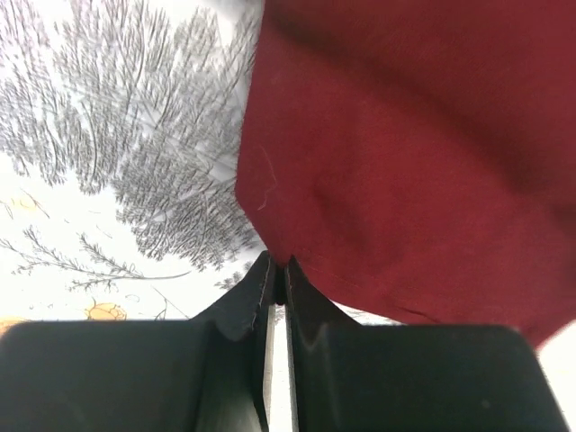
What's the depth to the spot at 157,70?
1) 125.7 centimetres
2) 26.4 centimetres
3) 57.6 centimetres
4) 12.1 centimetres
4)
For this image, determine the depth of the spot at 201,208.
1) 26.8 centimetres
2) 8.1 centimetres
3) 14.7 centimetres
3)
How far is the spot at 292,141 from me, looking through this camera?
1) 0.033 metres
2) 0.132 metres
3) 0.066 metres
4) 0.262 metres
2)
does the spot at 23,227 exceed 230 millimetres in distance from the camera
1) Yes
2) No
2)
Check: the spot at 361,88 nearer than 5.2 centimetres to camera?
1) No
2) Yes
1)
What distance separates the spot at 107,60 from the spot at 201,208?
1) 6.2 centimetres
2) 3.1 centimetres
1)
